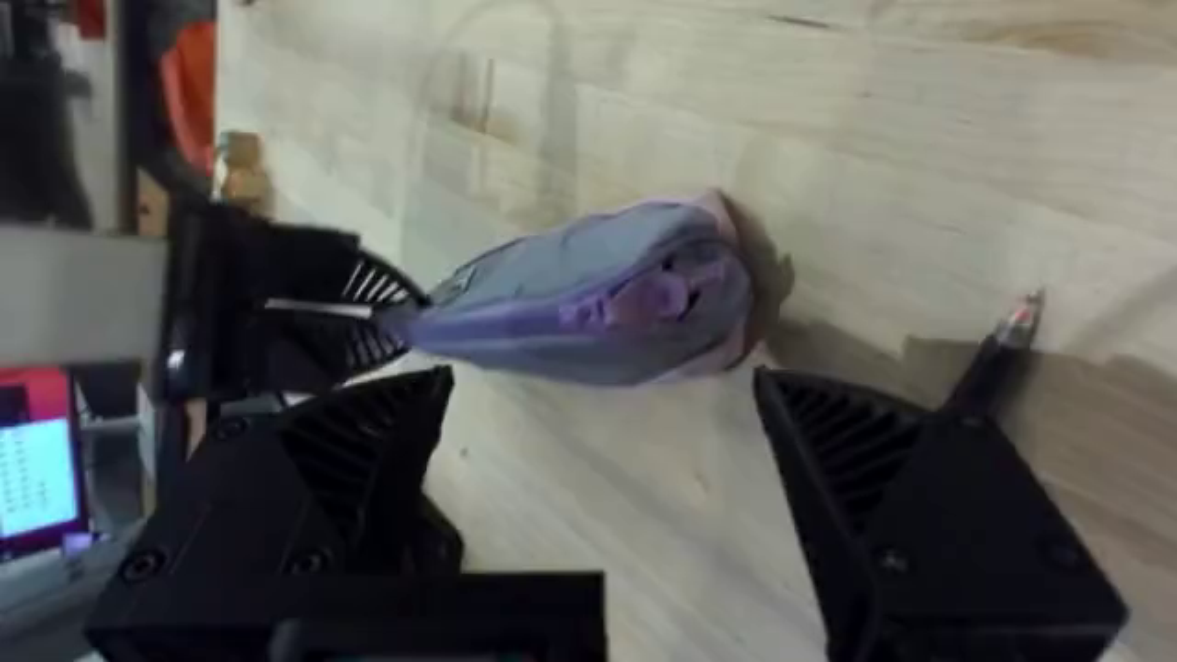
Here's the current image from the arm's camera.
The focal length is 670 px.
Q: Before I do anything, I need to know how wide the bag is.
A: 7.5 cm
Q: Give the 3D distance separating the pen at (1005,341) and the bag at (589,302).
A: 14.2 cm
